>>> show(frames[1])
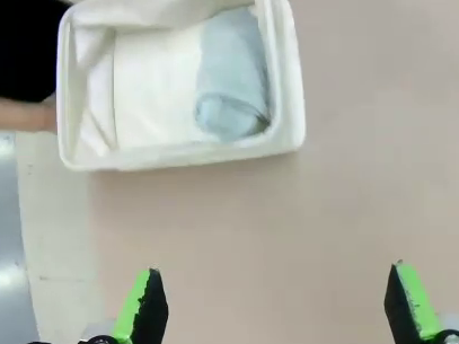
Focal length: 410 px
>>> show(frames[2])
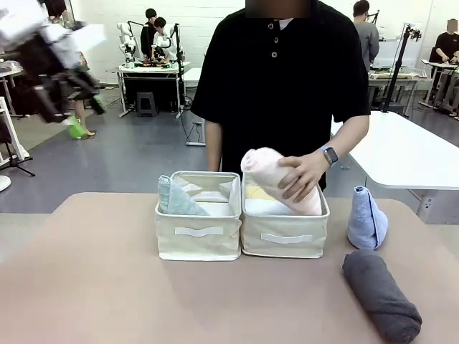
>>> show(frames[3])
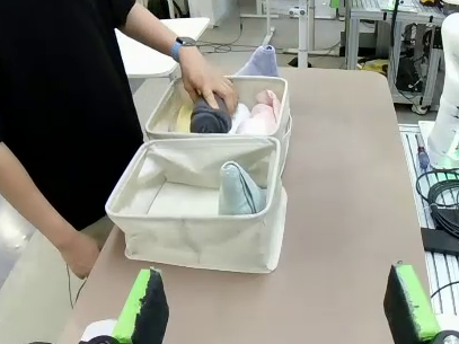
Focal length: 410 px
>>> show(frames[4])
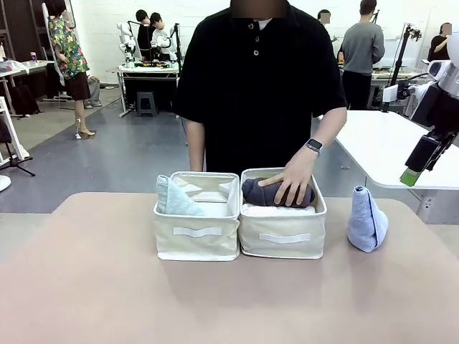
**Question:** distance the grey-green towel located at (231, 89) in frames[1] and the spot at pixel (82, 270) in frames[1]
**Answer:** 150.9 centimetres

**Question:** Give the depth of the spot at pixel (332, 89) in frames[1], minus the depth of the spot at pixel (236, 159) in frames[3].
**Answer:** -28.6 centimetres

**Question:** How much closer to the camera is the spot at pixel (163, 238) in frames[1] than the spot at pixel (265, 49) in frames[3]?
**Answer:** 42.5 centimetres

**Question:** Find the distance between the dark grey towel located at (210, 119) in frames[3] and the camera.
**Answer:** 82.1 centimetres

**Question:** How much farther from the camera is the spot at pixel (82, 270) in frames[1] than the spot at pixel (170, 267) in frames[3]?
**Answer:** 93.6 centimetres

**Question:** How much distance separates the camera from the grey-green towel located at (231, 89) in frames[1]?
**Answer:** 36.4 centimetres

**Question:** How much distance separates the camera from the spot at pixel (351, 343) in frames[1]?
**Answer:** 49.5 centimetres

